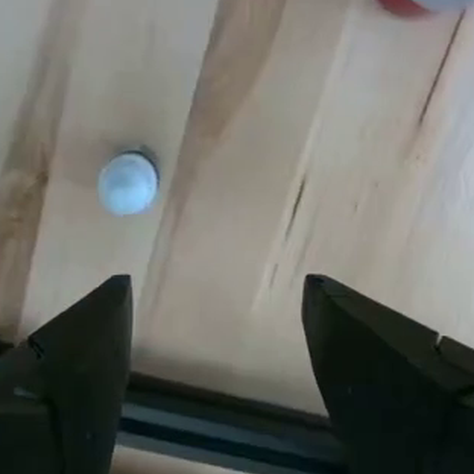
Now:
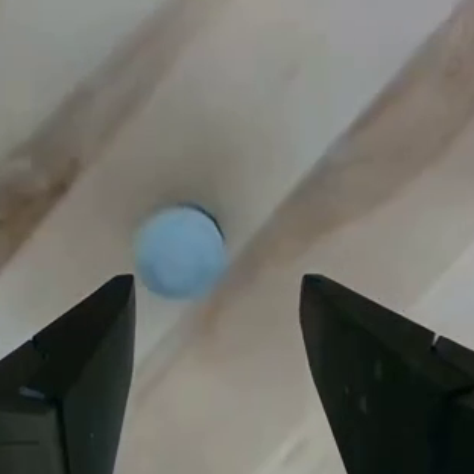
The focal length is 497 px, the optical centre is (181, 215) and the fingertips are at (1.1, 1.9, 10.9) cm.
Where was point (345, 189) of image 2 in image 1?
[223, 90]
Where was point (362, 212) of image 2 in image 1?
[243, 99]
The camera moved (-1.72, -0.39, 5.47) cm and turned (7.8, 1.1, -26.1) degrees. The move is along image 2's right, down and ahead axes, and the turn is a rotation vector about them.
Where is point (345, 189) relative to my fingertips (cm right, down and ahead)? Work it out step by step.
Match in image 1: (223, 90)
Lens distortion: small
With the camera's turn undone = (223, 90) rotated by (-7.8, -1.1, 26.1) degrees = (247, 186)
Shift in x = 247 − 345 = -98 px
Pixels from centre = 247 − 181 = 66 px
Depth = (focal length × move right − pixels from centre × move ahead) / shift = (497 × (-1.72) − 66 × 5.47) / (-98) = (-854.84 − 361.02) / (-98) = -1215.86 / (-98) = 12.4 cm
Right of the camera = (x − centre x) × depth / focal length = (345 − 181) × 12.4 / 497 = 4.1 cm
Down from the camera = (y − centre y) × depth / focal length = (189 − 215) × 12.4 / 497 = -0.6 cm
From the fingertips = (right, down, depth) − fingertips = (4.1, -0.6, 12.4) − (1.1, 1.9, 10.9) = (3.0, -2.5, 1.5) cm
Between the fingers? no
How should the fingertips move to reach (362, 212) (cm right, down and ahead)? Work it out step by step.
Match in image 1: (243, 99)
Lens distortion: small
With the camera's turn undone = (243, 99) rotated by (-7.8, -1.1, 26.1) degrees = (261, 202)
Shift in x = 261 − 362 = -101 px
Pixels from centre = 261 − 181 = 80 px
Depth = (focal length × move right − pixels from centre × move ahead) / shift = (497 × (-1.72) − 80 × 5.47) / (-101) = (-854.84 − 437.6) / (-101) = -1292.44 / (-101) = 12.8 cm
Right of the camera = (x − centre x) × depth / focal length = (362 − 181) × 12.8 / 497 = 4.7 cm
Down from the camera = (y − centre y) × depth / focal length = (212 − 215) × 12.8 / 497 = -0.1 cm
From the fingertips = (right, down, depth) − fingertips = (4.7, -0.1, 12.8) − (1.1, 1.9, 10.9) = (3.6, -2.0, 1.9) cm
Between the fingers? no
